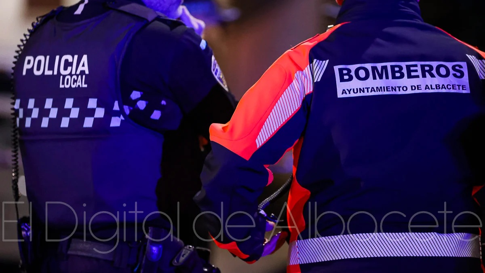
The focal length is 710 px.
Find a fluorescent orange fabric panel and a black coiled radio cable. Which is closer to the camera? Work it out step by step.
Fluorescent orange fabric panel: pixel (263, 100), depth ≈ 157.8 cm
Black coiled radio cable: pixel (16, 116), depth ≈ 189.5 cm
Comparison: 157.8 < 189.5
Closer to the camera: fluorescent orange fabric panel
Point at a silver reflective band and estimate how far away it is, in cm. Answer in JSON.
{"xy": [384, 247], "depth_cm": 153.8}
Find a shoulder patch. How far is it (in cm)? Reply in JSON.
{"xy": [218, 74], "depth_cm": 190.1}
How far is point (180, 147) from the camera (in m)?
1.87
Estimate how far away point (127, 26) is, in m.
1.79
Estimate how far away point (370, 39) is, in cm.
161.5
